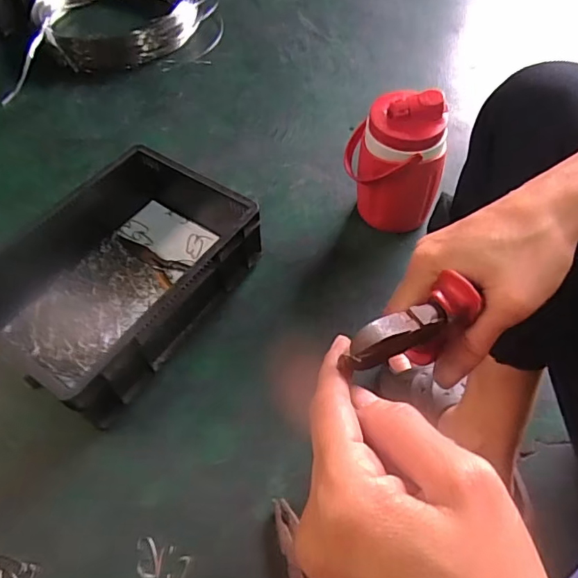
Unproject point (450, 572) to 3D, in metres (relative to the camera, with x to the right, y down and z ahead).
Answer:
(0.046, 0.079, 0.151)

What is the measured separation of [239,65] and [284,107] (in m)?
0.181

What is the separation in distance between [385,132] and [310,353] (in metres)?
0.320

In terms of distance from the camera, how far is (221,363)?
684 mm

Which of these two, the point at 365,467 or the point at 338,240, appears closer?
the point at 365,467

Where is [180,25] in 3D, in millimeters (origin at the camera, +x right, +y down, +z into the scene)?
(-256, -623, 1109)

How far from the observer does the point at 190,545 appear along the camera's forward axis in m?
0.571

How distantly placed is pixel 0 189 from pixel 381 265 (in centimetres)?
69.3

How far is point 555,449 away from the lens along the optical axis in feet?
1.969

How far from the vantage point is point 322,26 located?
1.148m

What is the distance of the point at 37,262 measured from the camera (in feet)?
2.463

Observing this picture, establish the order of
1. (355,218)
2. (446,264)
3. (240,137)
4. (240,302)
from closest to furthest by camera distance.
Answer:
(446,264), (240,302), (355,218), (240,137)

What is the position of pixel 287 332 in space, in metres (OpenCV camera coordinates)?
(0.000, 0.057, 0.717)

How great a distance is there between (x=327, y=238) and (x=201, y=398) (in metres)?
0.309

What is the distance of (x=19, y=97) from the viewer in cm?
100.8

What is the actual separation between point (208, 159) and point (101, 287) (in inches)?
12.19

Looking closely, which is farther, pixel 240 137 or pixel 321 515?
pixel 240 137

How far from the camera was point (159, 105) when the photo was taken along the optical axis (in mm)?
997

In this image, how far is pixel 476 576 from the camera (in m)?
0.151

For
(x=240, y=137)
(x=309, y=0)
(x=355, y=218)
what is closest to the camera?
(x=355, y=218)

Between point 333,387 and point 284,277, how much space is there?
0.559 meters

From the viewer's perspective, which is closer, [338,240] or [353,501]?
[353,501]

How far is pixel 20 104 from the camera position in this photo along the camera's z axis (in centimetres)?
100.3
